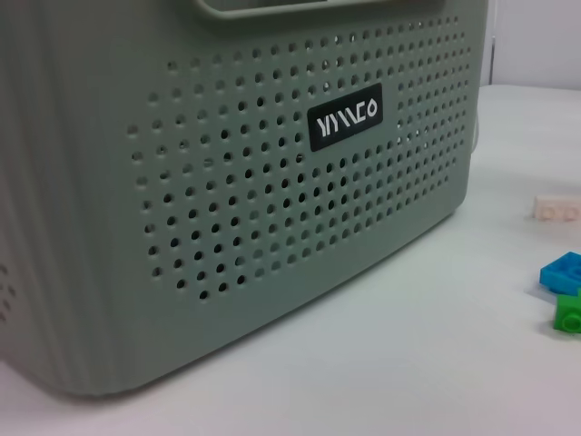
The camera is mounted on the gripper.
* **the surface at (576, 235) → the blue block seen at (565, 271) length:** 0.07 m.
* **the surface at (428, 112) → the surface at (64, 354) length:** 0.24 m.
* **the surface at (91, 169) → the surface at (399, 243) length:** 0.21 m.
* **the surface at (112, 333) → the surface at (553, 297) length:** 0.23 m.
